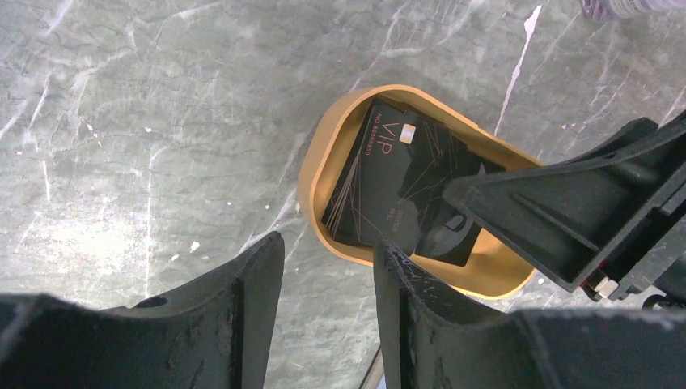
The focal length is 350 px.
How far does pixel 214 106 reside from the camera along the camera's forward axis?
0.20 meters

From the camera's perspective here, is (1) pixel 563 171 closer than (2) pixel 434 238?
Yes

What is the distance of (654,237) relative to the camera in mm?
159

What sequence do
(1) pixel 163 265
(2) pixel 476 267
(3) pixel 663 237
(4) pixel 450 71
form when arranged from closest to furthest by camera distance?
1. (3) pixel 663 237
2. (1) pixel 163 265
3. (4) pixel 450 71
4. (2) pixel 476 267

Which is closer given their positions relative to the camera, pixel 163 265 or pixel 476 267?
pixel 163 265

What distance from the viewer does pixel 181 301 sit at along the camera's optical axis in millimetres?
75

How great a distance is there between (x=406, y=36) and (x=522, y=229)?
5.42 inches

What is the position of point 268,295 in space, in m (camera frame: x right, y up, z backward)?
(-0.026, -0.034, -0.121)

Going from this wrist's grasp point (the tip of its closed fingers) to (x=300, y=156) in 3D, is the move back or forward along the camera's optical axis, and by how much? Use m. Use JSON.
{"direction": "forward", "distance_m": 0.070}

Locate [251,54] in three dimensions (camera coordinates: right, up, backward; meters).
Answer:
(-0.051, 0.080, -0.195)

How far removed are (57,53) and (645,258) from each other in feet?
0.96

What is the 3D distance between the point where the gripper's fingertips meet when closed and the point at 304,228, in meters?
0.09

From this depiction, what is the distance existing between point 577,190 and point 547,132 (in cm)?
13.4

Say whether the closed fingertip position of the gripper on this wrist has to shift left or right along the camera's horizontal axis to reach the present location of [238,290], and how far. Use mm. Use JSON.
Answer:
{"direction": "left", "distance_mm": 20}

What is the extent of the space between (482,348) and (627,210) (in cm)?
16.7

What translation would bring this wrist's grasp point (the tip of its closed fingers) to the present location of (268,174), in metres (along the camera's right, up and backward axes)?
(-0.039, 0.031, -0.066)

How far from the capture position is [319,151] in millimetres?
188

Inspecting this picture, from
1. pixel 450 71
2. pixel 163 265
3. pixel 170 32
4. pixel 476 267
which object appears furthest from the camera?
pixel 476 267

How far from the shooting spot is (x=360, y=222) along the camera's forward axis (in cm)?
22.0

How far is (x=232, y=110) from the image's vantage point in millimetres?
199

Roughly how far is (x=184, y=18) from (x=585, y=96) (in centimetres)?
30.8

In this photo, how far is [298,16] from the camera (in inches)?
7.81

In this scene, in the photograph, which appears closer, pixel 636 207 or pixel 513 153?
pixel 636 207

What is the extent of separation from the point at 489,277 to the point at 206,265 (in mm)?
198

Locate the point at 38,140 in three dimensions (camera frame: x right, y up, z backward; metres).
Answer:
(-0.151, 0.028, -0.172)

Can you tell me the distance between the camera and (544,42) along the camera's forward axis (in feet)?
0.86

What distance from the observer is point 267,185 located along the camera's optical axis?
21.7 cm
